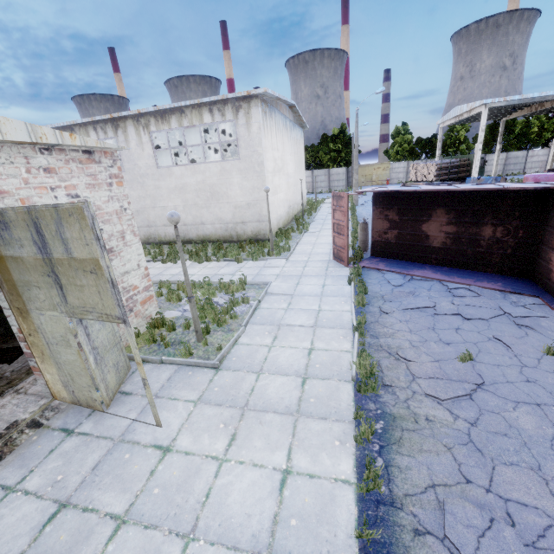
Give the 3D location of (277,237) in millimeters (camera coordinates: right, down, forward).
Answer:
(28, -2510, 17656)

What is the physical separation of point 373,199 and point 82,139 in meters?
10.1

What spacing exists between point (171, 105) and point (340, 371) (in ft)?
54.7

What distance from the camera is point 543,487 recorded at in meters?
3.60

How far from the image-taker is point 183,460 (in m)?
4.38

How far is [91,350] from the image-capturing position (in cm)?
502

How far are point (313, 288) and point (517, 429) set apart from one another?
6574 mm

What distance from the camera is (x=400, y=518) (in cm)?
342

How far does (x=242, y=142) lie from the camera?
15680mm

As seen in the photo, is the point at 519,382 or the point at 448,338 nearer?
the point at 519,382

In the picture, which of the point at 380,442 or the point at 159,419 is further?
the point at 159,419

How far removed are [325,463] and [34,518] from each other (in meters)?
4.07

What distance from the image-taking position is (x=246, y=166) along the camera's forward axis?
635 inches

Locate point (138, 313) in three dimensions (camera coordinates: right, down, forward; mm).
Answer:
(-4020, 1065, 8016)

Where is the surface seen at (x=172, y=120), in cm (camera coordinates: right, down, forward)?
(-608, -910, 1614)

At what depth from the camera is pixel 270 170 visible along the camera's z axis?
56.2ft

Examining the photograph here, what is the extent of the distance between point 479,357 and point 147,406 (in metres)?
7.00

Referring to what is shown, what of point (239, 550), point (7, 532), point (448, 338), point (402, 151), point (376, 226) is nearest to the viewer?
point (239, 550)

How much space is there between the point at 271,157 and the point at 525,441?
17.0m

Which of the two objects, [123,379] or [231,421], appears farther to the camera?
[123,379]

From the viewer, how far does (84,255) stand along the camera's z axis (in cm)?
387

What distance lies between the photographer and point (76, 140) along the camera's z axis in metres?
5.92

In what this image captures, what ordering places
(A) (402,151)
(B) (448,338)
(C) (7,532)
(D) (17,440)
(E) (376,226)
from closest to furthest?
1. (C) (7,532)
2. (D) (17,440)
3. (B) (448,338)
4. (E) (376,226)
5. (A) (402,151)
